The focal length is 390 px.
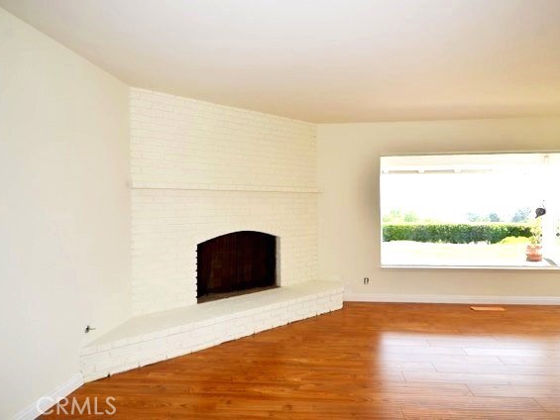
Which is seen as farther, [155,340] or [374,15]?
[155,340]

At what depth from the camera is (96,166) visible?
3.29 metres

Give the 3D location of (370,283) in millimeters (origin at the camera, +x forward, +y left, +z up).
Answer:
(5424, -1273, -1040)

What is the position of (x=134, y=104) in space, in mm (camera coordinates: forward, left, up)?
(3875, 1433, 1041)

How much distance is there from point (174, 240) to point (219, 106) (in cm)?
160

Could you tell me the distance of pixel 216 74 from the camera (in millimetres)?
3430

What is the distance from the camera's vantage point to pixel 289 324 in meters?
4.50

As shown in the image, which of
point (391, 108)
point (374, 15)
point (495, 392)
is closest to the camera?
point (374, 15)

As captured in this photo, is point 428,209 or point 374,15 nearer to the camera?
point 374,15

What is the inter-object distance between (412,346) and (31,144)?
3.54 m

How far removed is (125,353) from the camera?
3276 millimetres

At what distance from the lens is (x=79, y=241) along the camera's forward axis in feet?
10.1

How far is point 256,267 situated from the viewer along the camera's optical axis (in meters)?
5.12

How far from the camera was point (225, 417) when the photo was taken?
2.51 m

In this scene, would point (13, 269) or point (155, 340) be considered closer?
point (13, 269)

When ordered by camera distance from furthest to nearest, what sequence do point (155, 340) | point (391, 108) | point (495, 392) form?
point (391, 108)
point (155, 340)
point (495, 392)

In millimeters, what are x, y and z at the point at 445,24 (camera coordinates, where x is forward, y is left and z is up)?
(2399, -1039, 1166)

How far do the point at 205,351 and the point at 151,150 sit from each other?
2057 mm

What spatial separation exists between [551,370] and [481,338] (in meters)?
0.80

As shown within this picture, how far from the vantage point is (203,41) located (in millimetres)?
2719

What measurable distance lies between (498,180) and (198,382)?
15.3 feet

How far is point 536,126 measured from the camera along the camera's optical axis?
507 centimetres

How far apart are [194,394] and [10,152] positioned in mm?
2010
